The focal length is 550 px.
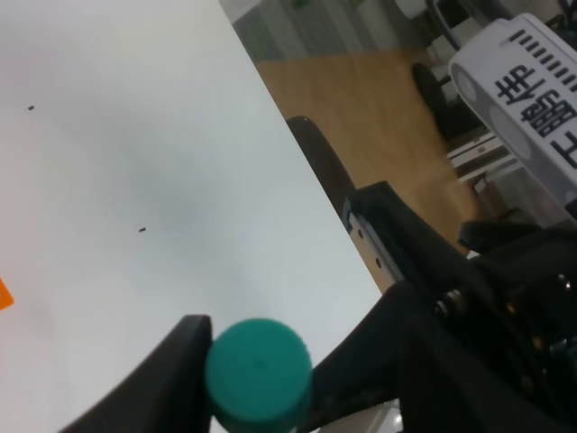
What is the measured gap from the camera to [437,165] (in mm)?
3251

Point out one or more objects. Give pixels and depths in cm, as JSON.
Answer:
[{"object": "teal cap", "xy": [259, 369], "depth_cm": 10.7}]

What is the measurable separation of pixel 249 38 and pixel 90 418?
2.241 meters

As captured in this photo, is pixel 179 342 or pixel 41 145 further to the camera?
pixel 41 145

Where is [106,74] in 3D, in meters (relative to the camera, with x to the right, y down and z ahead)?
(-0.160, -0.125, 0.473)

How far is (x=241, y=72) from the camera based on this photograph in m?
0.621

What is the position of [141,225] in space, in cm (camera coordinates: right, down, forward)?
(-12.1, 0.5, 43.6)

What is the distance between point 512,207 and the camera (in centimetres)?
382.9

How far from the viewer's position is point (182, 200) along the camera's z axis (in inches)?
18.82

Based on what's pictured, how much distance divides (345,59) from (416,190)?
75.5 centimetres

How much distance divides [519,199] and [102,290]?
3.817 m

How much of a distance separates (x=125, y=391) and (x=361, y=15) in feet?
10.819

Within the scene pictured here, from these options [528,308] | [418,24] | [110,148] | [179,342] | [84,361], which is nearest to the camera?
[179,342]

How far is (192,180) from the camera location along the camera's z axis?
0.497 m

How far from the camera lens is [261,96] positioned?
2.077 feet

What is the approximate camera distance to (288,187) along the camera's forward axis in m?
0.604

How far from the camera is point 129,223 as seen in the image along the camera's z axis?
42.8 cm

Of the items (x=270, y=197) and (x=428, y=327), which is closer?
(x=428, y=327)
